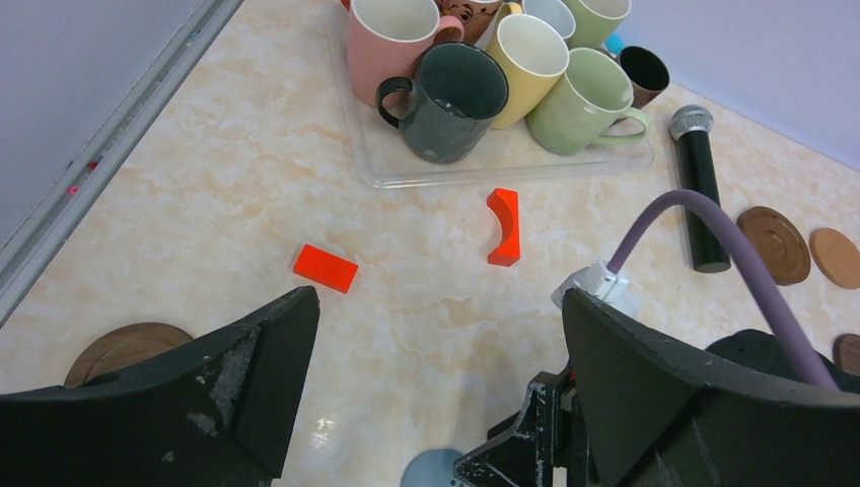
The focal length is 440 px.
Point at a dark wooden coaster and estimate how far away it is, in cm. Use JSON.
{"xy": [778, 240], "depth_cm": 57.5}
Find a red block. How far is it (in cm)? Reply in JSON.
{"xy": [320, 266], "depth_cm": 37.8}
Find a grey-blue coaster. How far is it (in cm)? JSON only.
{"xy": [428, 467], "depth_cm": 35.0}
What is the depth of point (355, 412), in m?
0.352
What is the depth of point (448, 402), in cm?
37.7
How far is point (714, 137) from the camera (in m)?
0.633
